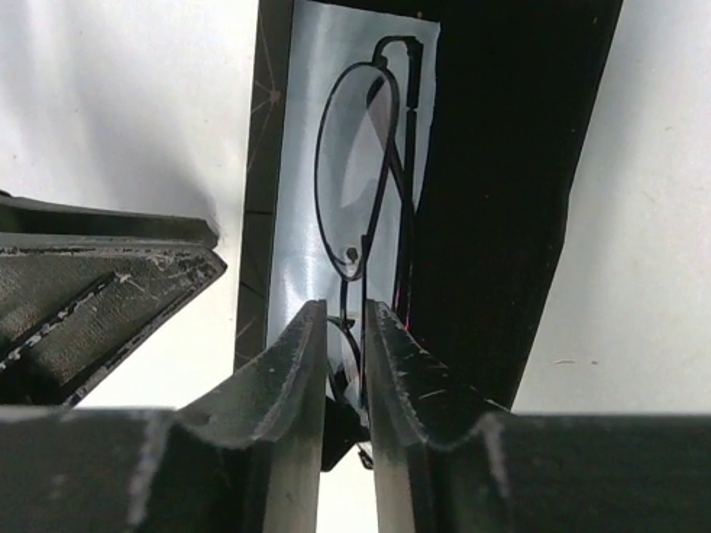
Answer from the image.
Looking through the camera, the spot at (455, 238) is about 16.1 cm away.
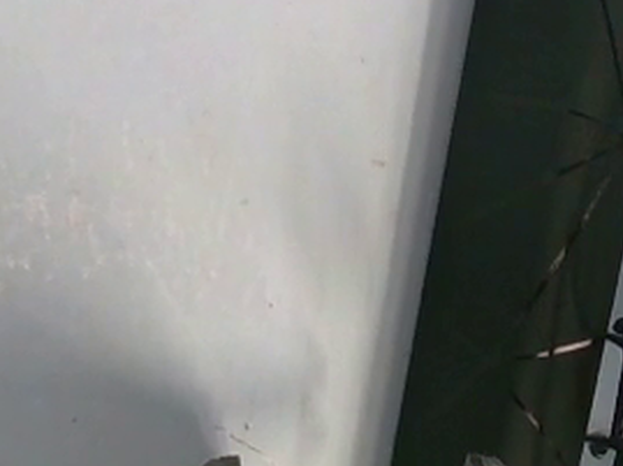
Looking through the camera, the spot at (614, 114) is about 15.8 cm away.
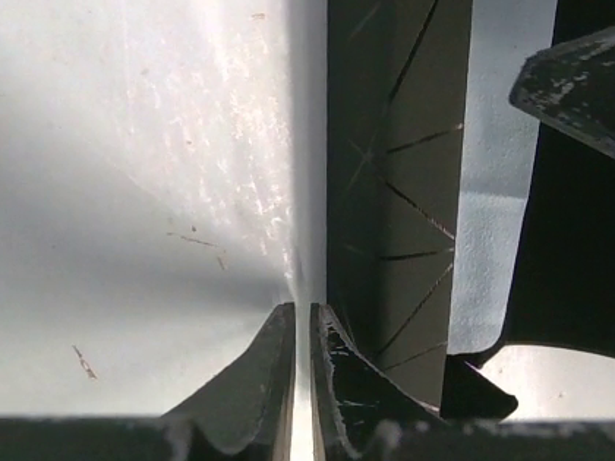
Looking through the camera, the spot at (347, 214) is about 14.3 cm away.
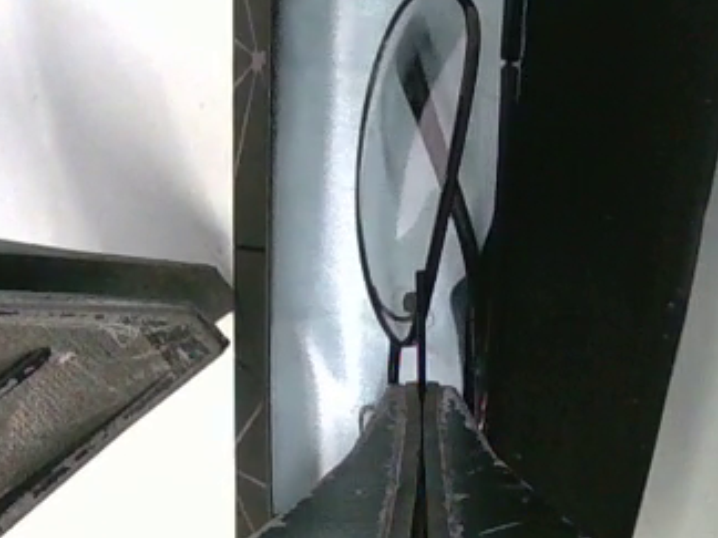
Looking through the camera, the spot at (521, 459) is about 16.3 cm away.
